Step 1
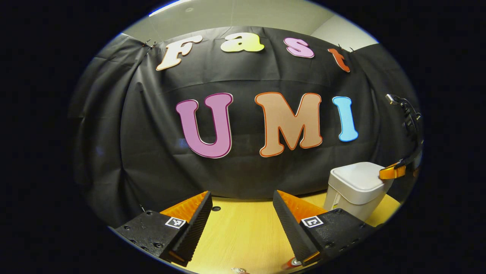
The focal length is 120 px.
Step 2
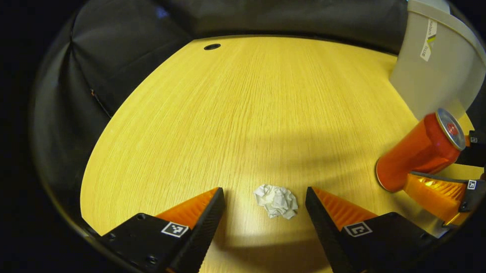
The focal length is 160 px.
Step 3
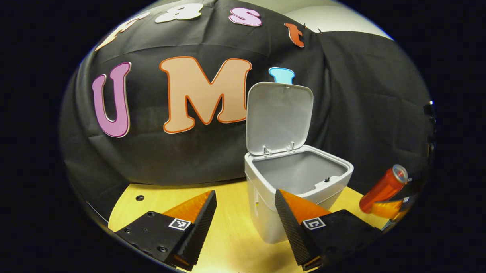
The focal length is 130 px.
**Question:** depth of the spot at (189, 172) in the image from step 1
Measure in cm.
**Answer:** Approx. 55.0cm.

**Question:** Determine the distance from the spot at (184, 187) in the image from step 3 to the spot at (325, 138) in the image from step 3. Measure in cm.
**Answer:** Approx. 77.3cm.

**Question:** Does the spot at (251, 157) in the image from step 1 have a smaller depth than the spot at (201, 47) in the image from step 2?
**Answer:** No.

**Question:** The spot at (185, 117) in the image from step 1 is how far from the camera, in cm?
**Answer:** Approx. 49.3cm.

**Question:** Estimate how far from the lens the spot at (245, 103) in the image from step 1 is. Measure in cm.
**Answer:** Approx. 48.8cm.

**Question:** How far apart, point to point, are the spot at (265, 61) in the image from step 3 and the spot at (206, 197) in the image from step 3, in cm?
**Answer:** Approx. 59.7cm.

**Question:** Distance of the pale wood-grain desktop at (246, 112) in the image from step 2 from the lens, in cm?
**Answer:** Approx. 21.6cm.

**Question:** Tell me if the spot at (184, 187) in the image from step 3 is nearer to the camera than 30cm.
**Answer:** No.

